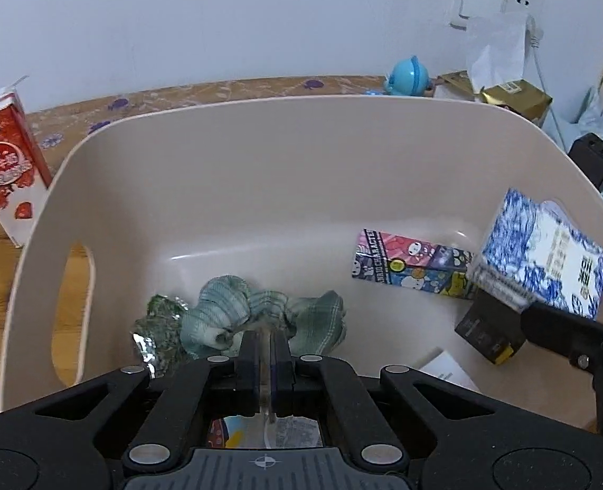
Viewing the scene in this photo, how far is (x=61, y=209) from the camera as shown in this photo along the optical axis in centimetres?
16.5

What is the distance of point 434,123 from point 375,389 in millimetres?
199

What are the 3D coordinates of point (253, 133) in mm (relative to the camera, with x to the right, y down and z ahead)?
(-28, -66, 225)

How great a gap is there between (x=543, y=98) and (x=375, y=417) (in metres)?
0.46

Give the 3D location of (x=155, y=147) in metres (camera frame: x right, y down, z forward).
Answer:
(-0.085, -0.058, 0.215)

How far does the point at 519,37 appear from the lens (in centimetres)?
37.0

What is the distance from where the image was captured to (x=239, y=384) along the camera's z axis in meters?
0.10

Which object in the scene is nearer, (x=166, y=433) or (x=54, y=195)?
(x=166, y=433)

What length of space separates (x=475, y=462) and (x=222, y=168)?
8.50 inches

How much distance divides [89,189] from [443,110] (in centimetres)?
22.0

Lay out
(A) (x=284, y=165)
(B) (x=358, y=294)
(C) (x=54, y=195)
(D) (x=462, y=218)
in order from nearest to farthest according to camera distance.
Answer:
(C) (x=54, y=195) → (A) (x=284, y=165) → (B) (x=358, y=294) → (D) (x=462, y=218)

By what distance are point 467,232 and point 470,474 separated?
27.4cm

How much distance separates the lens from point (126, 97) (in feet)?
1.44

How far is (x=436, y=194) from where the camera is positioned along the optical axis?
0.28 m

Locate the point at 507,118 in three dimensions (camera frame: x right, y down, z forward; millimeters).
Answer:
(142, -85, 232)

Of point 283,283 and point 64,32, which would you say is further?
point 64,32

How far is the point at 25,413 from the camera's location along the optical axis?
60 millimetres

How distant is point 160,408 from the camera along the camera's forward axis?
0.07 meters

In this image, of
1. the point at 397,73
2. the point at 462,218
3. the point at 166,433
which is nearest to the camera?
the point at 166,433

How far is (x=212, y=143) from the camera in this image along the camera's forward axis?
0.22 meters

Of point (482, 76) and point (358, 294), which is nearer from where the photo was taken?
point (358, 294)

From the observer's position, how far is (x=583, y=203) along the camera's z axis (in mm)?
195

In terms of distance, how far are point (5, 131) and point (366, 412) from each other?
279mm
